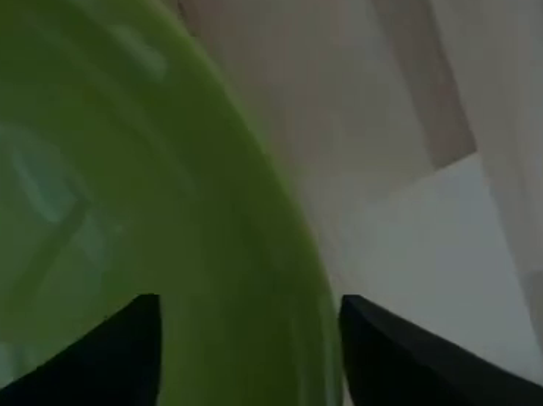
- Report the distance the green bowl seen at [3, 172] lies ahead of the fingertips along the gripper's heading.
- Around 1.6 inches forward.
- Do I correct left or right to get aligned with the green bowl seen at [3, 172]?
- Left, that's it.
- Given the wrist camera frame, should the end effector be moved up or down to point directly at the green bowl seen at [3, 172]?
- Direction: up.
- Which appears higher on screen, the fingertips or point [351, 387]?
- In the image, the fingertips appear higher than point [351, 387].
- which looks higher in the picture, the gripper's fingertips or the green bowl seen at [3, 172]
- In the picture, the green bowl seen at [3, 172] appears higher than the gripper's fingertips.
